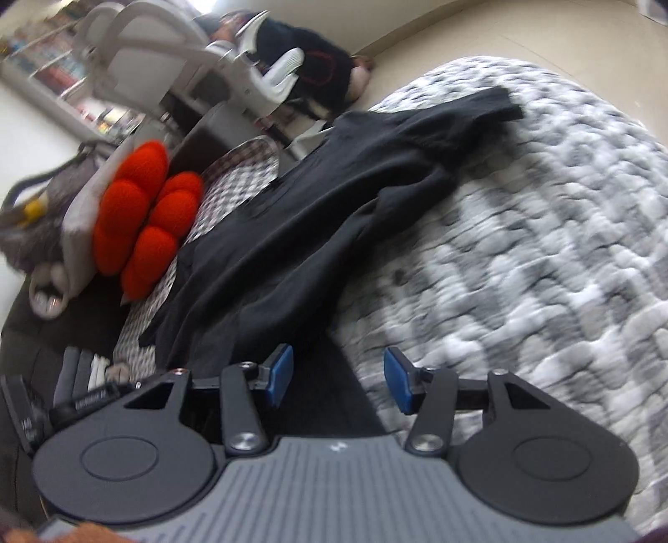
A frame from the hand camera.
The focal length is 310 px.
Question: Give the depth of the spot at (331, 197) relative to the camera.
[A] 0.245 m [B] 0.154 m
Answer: A

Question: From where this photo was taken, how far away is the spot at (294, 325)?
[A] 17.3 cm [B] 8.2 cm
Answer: A

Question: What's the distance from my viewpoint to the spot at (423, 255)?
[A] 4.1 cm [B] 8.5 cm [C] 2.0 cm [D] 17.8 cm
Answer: D

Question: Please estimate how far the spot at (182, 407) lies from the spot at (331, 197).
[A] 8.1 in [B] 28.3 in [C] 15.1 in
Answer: A

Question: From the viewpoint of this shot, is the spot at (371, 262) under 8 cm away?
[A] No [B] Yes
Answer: A

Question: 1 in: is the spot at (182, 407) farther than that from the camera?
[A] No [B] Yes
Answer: B

